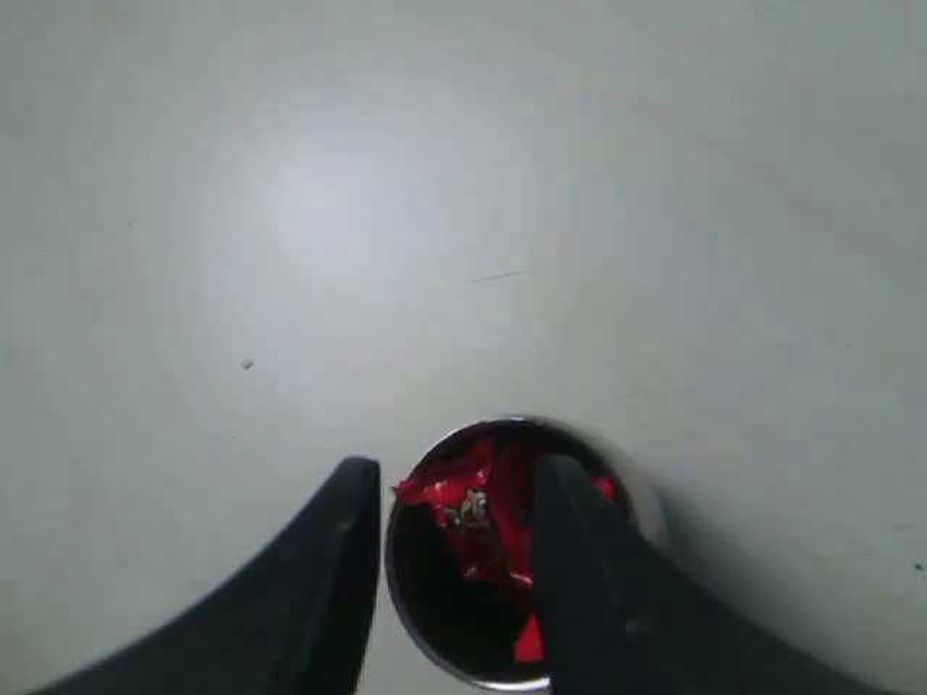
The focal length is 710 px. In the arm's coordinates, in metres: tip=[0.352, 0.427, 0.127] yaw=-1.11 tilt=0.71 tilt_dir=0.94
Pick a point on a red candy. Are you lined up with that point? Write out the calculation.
Red candy: pixel (472, 510)
Where the gripper would land, going straight down: (599, 509)
Gap right in the image ~ -0.021 m
Gap up in the image ~ -0.001 m
Image right, in the arm's axes = (cos(yaw), sin(yaw)) = (cos(-1.11), sin(-1.11)) = (0.445, -0.896)
Image up, in the arm's axes = (-sin(yaw), cos(yaw)) = (0.896, 0.445)
Move = gap right * image right + gap up * image up = -0.021 * (0.445, -0.896) + (-0.001) * (0.896, 0.445) = (-0.010, 0.018) m
New position = tip + move = (0.352, 0.427) + (-0.010, 0.018) = (0.342, 0.445) m
Distance to move = sqrt((-0.010)**2 + 0.018**2) = 0.021 m
Lined up (within 0.02 m)? 0.021 >= 0.02, so no
